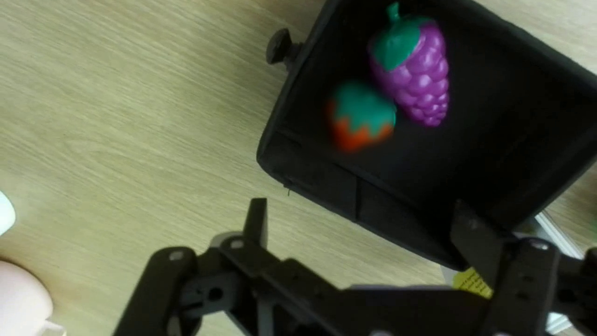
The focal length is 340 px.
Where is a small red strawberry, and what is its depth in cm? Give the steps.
Position in the image: (358, 118)
Endpoints: (346, 82), (373, 141)
Span in pixels = √((373 − 346)² + (141 − 82)²) = 65 px
Physical span ≈ 4.2 cm
Depth = focal length × physical span ÷ span in pixels = 340 × 4.2 ÷ 65 = 22.0 cm
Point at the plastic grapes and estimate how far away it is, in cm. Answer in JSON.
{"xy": [422, 82], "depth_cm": 19.1}
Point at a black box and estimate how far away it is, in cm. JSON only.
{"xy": [508, 107], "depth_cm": 23.5}
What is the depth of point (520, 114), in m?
0.235
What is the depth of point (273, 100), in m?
0.271
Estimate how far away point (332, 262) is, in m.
0.340
